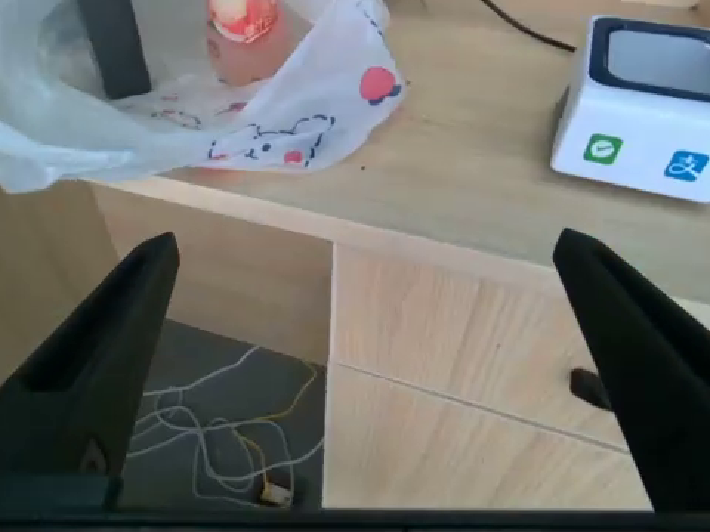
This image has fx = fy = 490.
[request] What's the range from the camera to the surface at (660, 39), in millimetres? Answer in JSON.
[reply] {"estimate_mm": 295}
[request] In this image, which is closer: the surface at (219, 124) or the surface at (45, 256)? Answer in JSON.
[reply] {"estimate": "surface at (219, 124)"}
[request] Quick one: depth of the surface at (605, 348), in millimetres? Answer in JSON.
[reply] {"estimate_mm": 105}
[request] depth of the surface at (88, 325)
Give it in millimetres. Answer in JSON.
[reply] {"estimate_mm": 86}
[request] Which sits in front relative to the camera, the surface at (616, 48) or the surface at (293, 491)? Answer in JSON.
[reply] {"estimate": "surface at (616, 48)"}
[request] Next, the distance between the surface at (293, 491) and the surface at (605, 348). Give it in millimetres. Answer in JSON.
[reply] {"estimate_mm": 998}
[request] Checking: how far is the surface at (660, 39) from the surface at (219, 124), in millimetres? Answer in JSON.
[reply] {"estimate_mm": 271}
